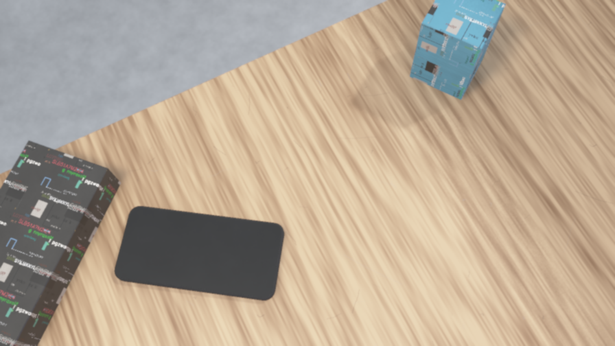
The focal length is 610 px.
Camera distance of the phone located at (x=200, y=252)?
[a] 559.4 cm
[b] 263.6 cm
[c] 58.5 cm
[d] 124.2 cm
c
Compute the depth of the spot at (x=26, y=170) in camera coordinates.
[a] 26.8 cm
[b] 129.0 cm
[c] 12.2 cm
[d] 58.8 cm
d
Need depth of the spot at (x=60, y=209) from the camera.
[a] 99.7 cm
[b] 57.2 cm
b
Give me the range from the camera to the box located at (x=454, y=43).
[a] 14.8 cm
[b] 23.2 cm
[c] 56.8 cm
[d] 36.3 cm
c
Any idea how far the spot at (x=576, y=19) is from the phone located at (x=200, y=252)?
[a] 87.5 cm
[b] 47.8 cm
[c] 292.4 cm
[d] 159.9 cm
b
